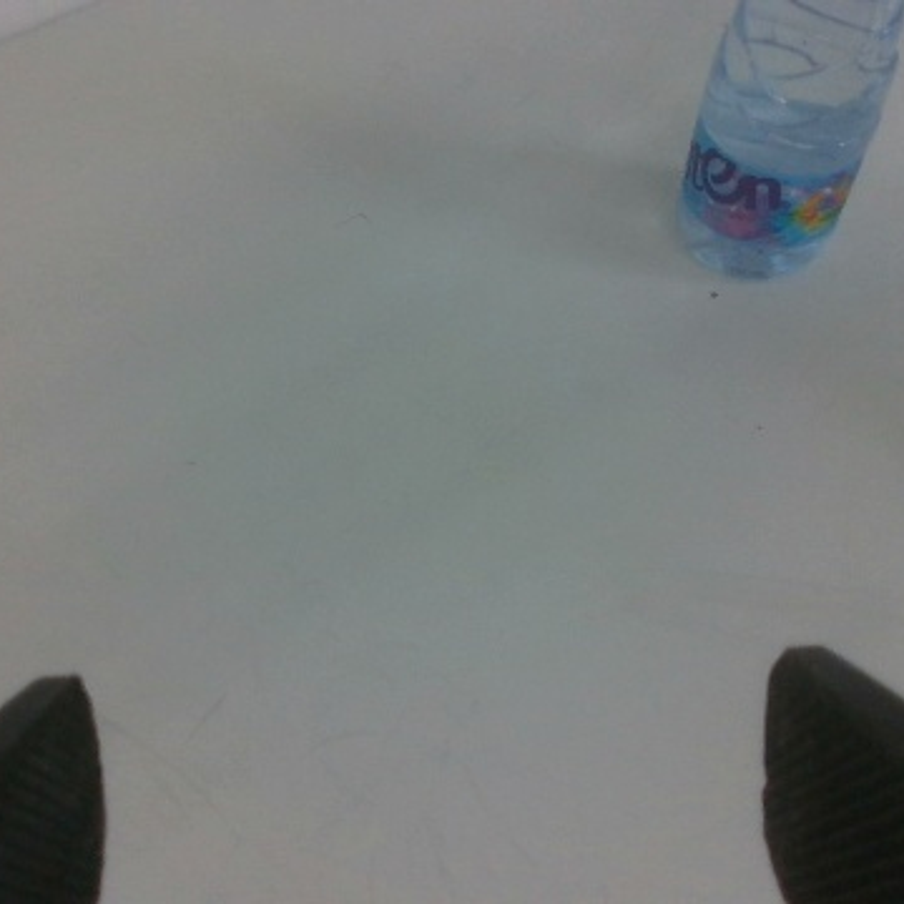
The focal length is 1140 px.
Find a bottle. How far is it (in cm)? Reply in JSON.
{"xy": [789, 136], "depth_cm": 40.9}
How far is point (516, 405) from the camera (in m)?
0.438
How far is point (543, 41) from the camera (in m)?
0.573
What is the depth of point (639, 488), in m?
0.413
